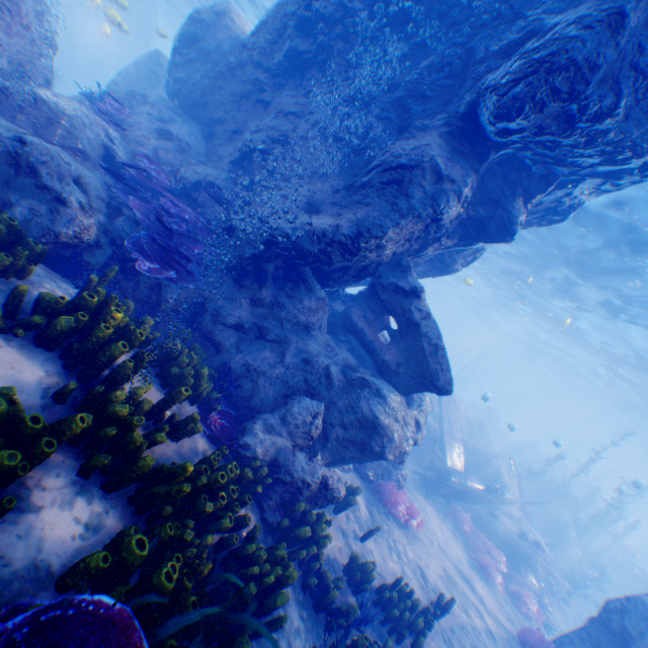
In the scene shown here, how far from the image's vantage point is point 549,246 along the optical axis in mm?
18031

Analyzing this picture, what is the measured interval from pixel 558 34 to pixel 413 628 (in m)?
10.2

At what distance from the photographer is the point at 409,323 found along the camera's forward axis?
7465 mm

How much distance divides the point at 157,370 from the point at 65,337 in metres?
1.67

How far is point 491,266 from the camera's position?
27750 millimetres

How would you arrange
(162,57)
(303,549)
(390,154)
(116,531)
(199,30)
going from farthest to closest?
(162,57)
(199,30)
(390,154)
(303,549)
(116,531)

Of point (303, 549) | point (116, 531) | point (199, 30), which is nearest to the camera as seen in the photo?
point (116, 531)

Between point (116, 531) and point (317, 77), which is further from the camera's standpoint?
point (317, 77)

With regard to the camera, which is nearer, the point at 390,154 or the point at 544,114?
the point at 544,114

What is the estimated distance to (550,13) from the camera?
563cm

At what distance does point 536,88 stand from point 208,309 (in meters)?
7.04

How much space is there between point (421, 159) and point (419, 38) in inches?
130

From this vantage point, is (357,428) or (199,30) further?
(199,30)

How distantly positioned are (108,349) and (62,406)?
709 mm

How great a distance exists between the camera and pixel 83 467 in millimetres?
3055

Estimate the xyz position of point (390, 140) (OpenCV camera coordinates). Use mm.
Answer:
(1544, -4278, 7543)

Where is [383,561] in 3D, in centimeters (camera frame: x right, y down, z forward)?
(138, 553, 755)

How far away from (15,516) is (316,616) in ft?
15.3

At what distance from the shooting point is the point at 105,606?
1.86 m

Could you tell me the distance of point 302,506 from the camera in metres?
5.37

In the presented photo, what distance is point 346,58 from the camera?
7.96 meters

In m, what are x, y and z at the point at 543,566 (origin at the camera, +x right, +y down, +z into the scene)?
(10.62, 11.75, 15.70)

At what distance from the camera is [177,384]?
16.0 ft
